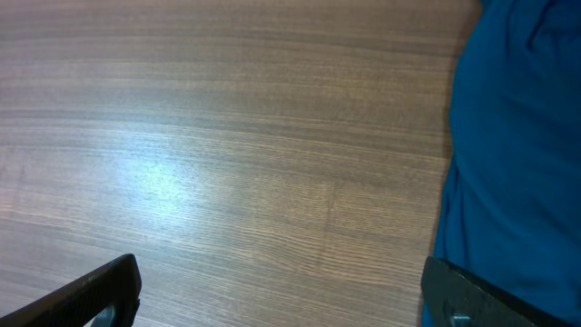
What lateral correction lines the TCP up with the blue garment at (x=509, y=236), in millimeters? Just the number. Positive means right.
199
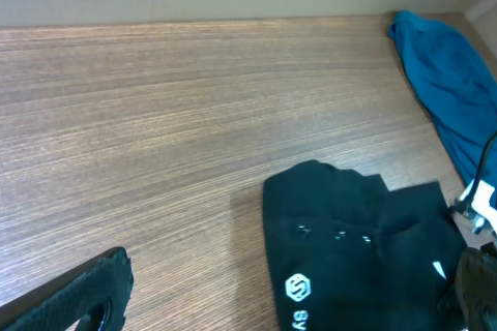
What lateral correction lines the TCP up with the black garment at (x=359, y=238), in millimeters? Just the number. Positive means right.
67
